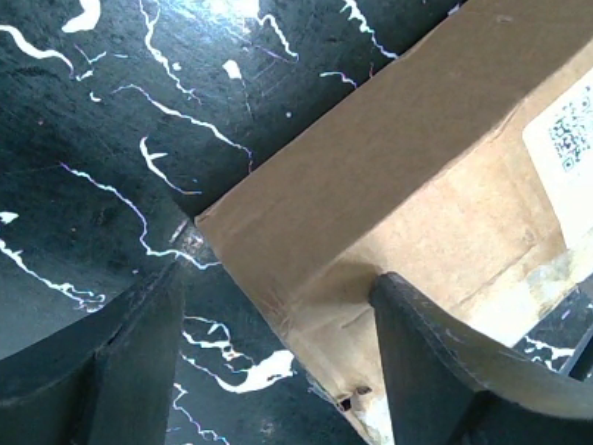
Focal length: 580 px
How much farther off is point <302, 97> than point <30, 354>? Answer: approximately 11.3 cm
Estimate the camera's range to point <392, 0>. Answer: approximately 20.3 cm
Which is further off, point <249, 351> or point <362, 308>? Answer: point <249, 351>
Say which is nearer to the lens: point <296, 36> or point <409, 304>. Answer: point <409, 304>
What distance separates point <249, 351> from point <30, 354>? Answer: approximately 14.7 cm
